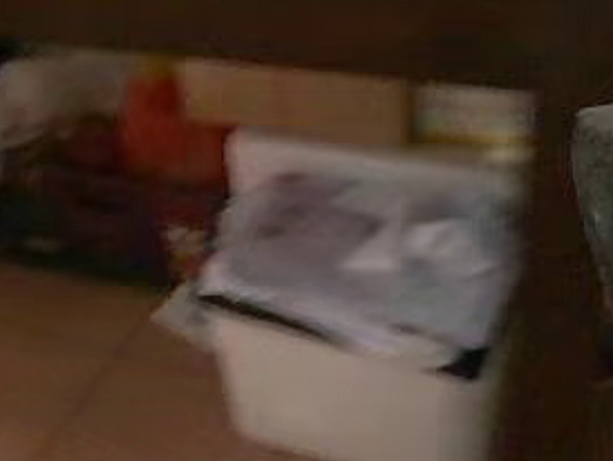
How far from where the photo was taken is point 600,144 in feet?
0.311

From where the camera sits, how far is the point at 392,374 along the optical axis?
37.88 inches

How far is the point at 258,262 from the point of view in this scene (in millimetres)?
1010

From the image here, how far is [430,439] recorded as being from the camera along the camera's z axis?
1.017m

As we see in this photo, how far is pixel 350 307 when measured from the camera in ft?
3.111

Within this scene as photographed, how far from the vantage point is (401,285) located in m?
0.960

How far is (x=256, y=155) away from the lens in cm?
115.7

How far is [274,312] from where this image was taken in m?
0.973

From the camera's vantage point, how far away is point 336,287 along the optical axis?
3.175ft
